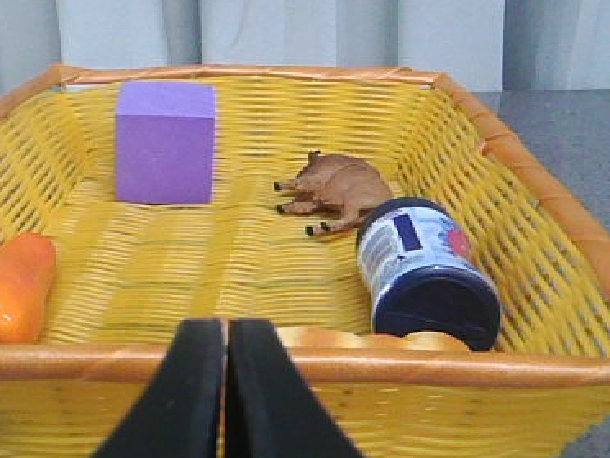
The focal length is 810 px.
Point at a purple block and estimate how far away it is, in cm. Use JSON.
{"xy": [166, 119], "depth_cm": 47.5}
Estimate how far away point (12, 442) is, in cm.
24.6
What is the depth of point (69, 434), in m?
0.241
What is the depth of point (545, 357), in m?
0.219
